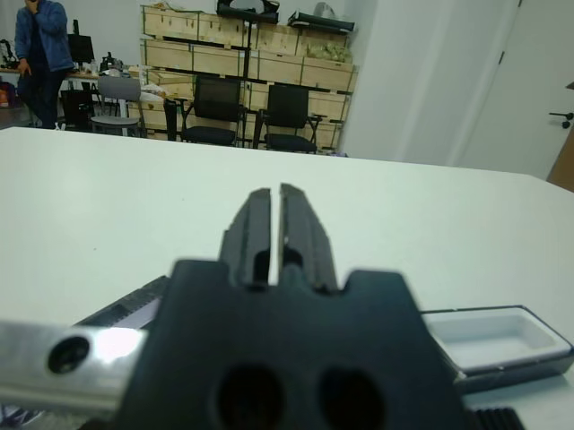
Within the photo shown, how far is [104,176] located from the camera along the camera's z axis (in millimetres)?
390

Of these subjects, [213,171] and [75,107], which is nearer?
[213,171]

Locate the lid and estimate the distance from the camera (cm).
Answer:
(126,304), 15.6 cm

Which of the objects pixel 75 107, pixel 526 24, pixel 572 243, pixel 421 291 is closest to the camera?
pixel 421 291

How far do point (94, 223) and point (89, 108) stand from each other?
3279 millimetres

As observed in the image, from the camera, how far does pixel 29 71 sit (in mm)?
2348

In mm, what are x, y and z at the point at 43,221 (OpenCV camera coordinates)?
(-233, 5, 268)

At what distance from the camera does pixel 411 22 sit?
2.103 m

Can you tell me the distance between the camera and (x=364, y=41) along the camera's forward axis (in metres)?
2.242

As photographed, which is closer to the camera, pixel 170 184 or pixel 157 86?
pixel 170 184

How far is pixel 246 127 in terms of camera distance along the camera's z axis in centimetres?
248.5

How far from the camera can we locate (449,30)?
2.081 meters

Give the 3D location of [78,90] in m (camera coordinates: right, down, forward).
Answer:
(-2.020, -1.327, 2.748)

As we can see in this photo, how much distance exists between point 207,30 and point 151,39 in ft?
1.715

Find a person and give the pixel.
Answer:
(45, 39)

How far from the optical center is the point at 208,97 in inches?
86.57

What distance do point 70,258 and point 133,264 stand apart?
5.3 cm

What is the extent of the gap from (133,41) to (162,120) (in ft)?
4.398

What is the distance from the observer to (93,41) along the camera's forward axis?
2892mm
